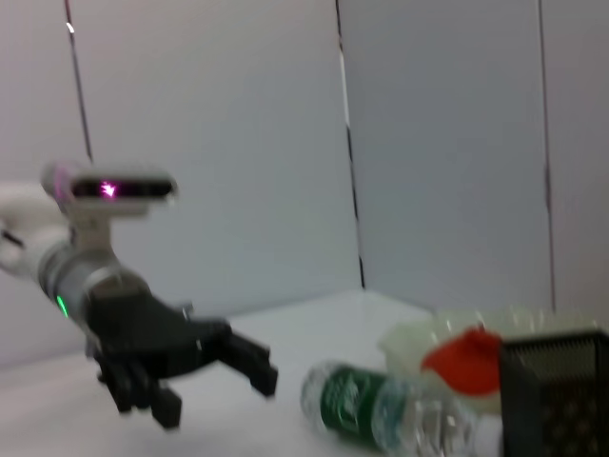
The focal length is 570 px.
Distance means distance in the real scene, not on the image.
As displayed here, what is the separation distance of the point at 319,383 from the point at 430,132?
15.96 inches

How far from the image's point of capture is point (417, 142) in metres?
0.799

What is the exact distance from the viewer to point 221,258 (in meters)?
0.910

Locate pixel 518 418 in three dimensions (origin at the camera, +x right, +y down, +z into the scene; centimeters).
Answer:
(13.1, 11.9, 36.7)

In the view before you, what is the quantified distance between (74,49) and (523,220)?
0.632 meters

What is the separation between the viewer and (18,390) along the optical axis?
2.271 feet

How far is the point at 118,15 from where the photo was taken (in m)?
0.818

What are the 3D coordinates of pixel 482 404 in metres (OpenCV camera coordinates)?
(0.132, 0.133, 0.445)

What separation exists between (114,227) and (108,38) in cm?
26.7

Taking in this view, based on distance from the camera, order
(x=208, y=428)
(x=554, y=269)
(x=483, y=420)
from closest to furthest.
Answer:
(x=483, y=420), (x=208, y=428), (x=554, y=269)

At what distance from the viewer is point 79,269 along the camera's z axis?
0.410 metres

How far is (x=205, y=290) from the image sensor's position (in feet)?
2.979

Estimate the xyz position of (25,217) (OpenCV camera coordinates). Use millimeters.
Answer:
(-231, -10, 471)

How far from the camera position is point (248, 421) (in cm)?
55.1

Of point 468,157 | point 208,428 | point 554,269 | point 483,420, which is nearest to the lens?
point 483,420

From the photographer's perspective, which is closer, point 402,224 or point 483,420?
point 483,420

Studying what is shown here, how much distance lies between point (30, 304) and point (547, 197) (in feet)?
2.263

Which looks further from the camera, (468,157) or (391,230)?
(391,230)

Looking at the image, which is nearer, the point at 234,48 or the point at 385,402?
the point at 385,402

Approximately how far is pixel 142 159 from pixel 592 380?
0.690 m

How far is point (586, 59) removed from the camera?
0.546 meters

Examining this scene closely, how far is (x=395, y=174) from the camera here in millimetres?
857

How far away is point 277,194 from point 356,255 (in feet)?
0.584
